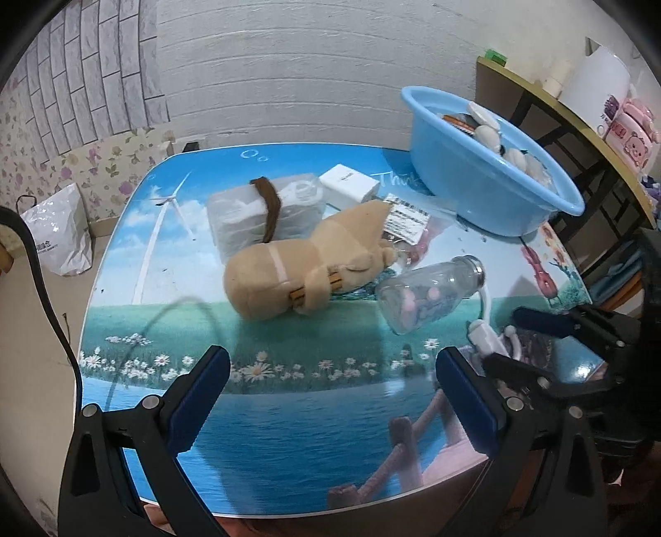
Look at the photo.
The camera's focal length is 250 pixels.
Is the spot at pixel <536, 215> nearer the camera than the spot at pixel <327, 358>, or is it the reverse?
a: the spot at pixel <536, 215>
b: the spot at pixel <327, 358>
b
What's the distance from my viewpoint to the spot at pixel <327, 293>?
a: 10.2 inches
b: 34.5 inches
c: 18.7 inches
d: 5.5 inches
d
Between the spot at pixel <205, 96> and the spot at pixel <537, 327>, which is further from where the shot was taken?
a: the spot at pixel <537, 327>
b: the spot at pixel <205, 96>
b
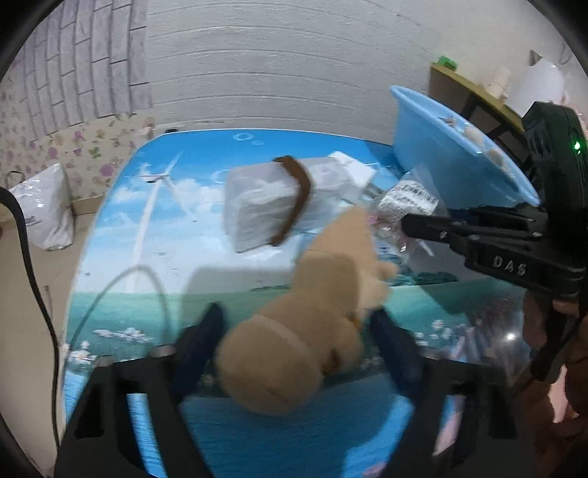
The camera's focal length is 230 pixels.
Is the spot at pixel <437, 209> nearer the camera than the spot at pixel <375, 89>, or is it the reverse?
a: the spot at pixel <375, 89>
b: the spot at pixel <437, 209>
b
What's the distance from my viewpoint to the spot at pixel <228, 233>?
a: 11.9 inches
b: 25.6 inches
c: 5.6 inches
c
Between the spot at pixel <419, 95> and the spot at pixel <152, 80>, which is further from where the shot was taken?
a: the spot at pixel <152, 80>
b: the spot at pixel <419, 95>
a
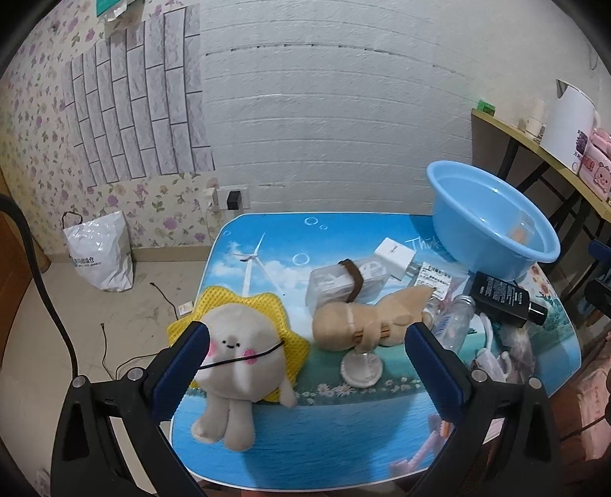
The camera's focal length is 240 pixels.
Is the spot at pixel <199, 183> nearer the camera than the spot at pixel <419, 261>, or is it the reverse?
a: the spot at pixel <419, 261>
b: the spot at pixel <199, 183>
a
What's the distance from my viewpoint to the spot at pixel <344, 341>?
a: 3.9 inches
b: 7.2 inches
b
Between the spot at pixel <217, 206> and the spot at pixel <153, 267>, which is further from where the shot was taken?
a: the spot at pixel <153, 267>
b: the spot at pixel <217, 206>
a
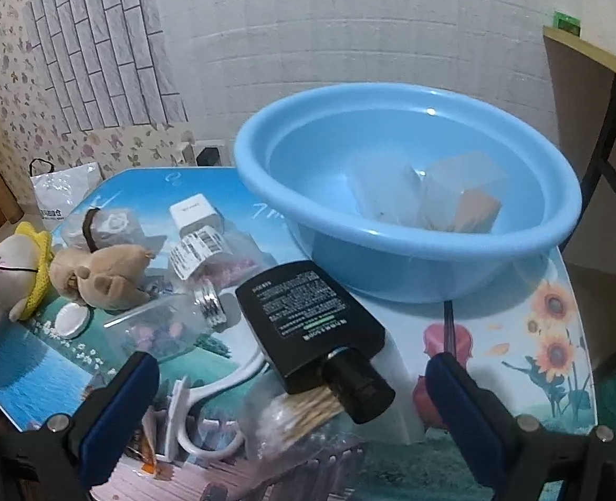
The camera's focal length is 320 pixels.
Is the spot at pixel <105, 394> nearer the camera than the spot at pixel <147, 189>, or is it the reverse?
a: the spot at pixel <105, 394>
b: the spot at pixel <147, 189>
a
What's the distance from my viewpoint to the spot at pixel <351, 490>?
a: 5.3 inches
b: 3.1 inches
a
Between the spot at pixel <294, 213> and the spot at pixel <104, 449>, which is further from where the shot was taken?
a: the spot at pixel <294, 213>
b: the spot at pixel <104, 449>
a
